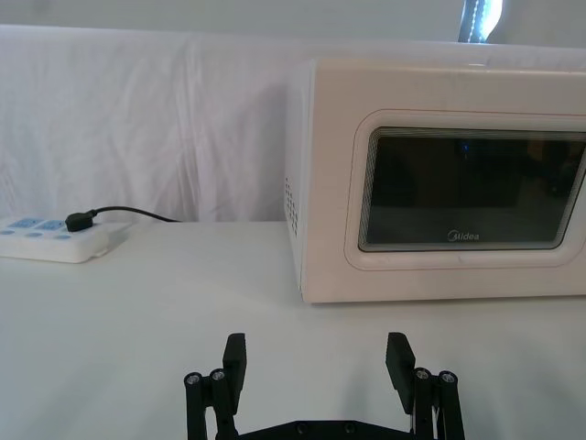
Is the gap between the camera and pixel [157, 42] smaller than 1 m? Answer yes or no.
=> yes
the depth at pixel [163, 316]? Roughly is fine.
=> Looking through the camera, pixel [163, 316] is about 37 cm away.
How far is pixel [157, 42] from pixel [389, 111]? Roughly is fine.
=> Measured point to point, pixel [157, 42] and pixel [389, 111] are 46 cm apart.
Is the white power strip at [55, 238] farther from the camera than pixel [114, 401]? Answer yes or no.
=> yes
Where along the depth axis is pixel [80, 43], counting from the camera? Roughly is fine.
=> Pixel [80, 43] sits 58 cm from the camera.
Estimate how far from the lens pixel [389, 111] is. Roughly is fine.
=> From the lens, pixel [389, 111] is about 31 cm away.
